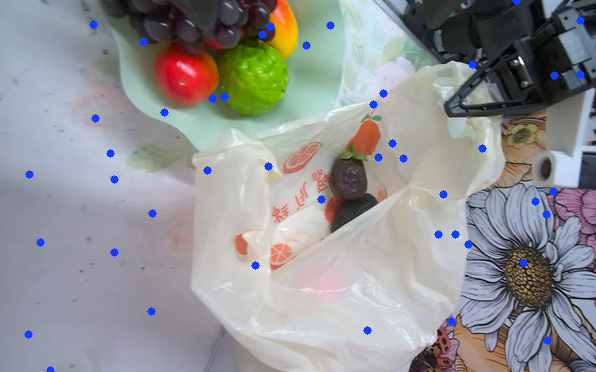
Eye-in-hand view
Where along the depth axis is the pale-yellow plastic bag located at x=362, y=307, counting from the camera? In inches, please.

12.5in

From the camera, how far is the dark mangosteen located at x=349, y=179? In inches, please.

13.7in

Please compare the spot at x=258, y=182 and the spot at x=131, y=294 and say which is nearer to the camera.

The spot at x=258, y=182

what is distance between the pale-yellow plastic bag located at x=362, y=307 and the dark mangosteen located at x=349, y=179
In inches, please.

5.7in

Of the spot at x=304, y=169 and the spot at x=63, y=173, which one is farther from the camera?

The spot at x=304, y=169

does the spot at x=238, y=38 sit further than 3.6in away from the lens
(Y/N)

Y

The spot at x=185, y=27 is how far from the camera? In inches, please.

7.5in

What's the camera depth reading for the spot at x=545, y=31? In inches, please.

7.7in

